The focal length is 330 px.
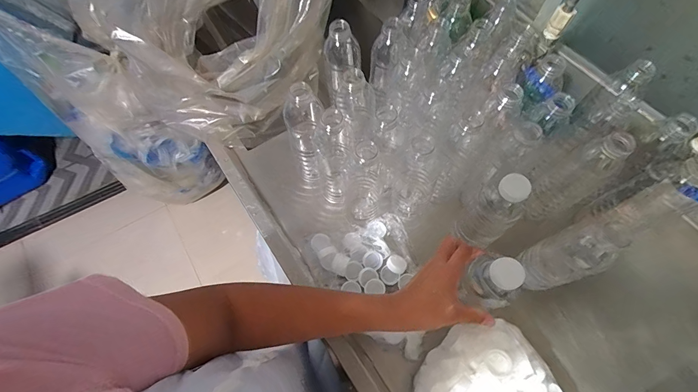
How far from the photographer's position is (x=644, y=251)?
598 millimetres

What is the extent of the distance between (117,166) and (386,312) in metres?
1.230

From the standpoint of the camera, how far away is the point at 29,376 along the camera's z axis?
174 mm

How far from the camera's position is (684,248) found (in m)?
0.561

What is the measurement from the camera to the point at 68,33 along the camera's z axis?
1.062 metres

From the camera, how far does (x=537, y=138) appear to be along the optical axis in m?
0.396

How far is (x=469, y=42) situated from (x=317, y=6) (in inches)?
10.46

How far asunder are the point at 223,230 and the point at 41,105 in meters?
0.899

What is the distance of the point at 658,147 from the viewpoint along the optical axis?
16.36 inches

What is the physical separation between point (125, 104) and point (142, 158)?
0.188m

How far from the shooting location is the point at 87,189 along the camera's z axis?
1.649 m

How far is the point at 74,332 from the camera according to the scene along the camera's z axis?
0.700 feet

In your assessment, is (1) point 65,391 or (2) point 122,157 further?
(2) point 122,157

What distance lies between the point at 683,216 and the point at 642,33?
0.317 meters

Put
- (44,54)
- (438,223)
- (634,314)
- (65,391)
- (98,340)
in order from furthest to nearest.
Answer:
(44,54) > (634,314) > (438,223) > (98,340) > (65,391)

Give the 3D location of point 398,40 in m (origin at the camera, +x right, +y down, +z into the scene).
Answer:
(0.074, -0.234, 0.492)

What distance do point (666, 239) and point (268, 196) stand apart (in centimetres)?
70.8

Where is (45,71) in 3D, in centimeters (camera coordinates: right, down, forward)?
(-88.9, -36.5, 96.0)

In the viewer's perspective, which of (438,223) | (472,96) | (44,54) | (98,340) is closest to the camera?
(98,340)

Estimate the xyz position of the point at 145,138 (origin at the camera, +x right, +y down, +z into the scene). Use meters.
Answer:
(-0.690, -0.196, 1.113)

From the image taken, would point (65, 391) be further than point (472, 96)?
No

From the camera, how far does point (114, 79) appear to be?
3.217 feet

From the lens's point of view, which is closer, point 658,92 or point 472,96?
point 472,96
